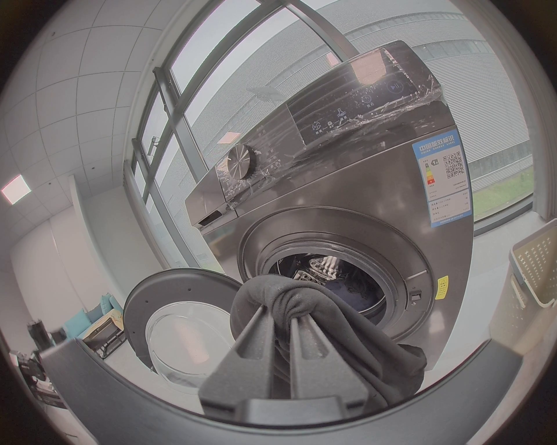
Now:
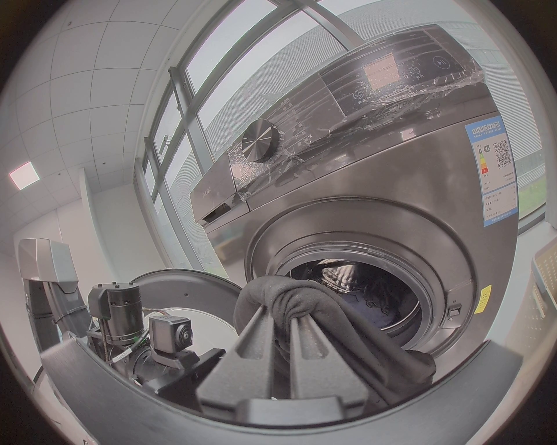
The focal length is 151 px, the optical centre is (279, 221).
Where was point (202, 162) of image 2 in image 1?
[190, 160]
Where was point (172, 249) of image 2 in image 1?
[167, 248]
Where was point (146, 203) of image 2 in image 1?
[138, 205]
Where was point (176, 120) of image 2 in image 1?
[163, 120]
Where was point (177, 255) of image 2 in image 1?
[171, 253]
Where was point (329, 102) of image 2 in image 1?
[294, 131]
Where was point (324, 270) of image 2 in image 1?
[311, 261]
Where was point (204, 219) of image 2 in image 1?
[200, 223]
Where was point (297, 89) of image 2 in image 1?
[269, 117]
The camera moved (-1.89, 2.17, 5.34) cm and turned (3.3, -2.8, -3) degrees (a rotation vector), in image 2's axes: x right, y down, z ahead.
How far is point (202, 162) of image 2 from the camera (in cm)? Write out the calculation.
Same point in image 1: (190, 160)
Lens distortion: too large to triangulate
Depth by eye ≈ 128.6 cm
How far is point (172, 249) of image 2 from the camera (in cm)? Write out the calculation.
Same point in image 1: (167, 248)
Lens distortion: too large to triangulate
Depth by eye ≈ 279.9 cm
